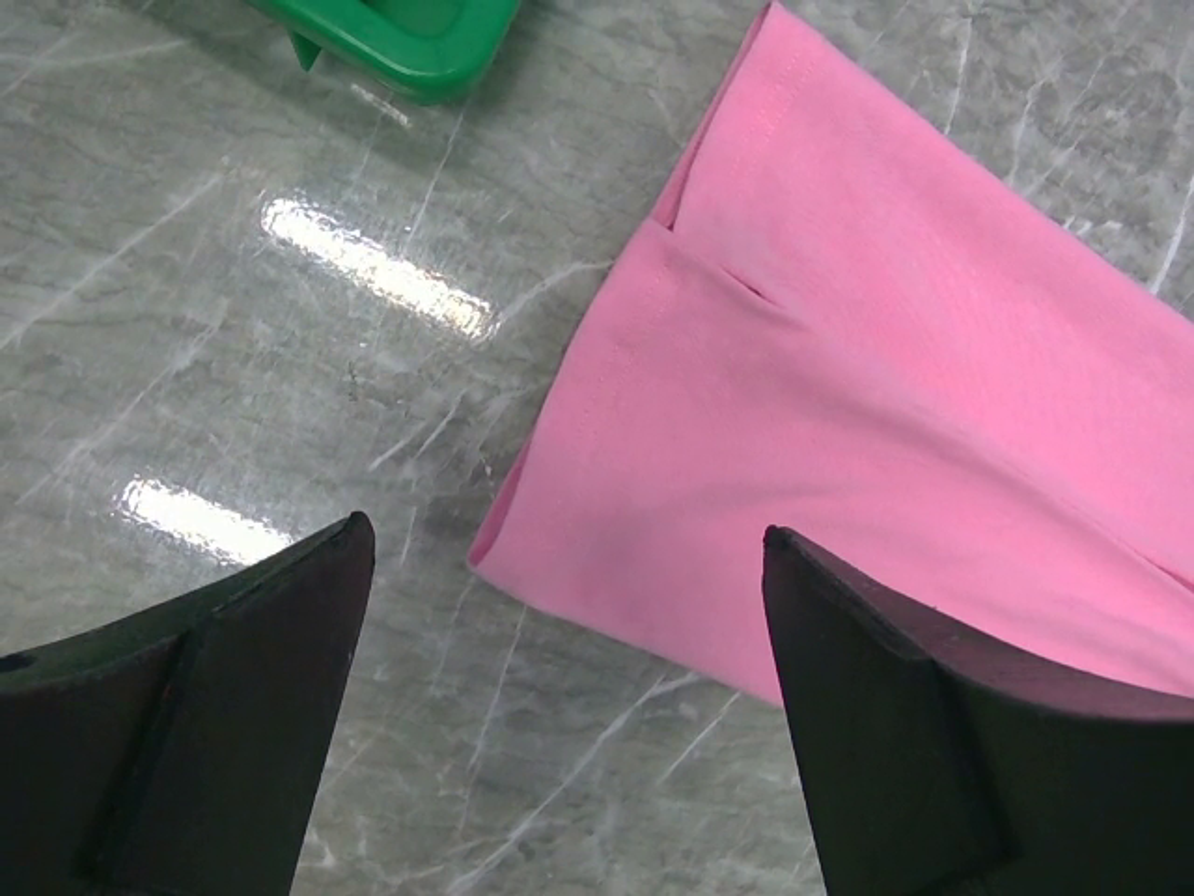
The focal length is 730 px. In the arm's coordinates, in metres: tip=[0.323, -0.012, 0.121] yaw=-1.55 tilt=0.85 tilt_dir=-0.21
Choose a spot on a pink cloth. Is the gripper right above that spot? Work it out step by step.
Pink cloth: at (844, 344)
Going straight down, the gripper lands at: (499, 485)
Gap right in the picture: about 0.130 m
Gap up in the picture: about 0.052 m
Picture right, in the arm's axes = (cos(yaw), sin(yaw)) = (cos(-1.55), sin(-1.55)) = (0.021, -1.000)
Picture up, in the arm's axes = (-sin(yaw), cos(yaw)) = (1.000, 0.021)
Move = gap right * picture right + gap up * picture up = 0.130 * (0.021, -1.000) + 0.052 * (1.000, 0.021) = (0.055, -0.129) m
New position = tip + move = (0.323, -0.012) + (0.055, -0.129) = (0.378, -0.141) m
Distance to move = sqrt(0.055^2 + (-0.129)^2) = 0.140 m
Lined up (within 0.02 m)? 0.140 >= 0.02, so no
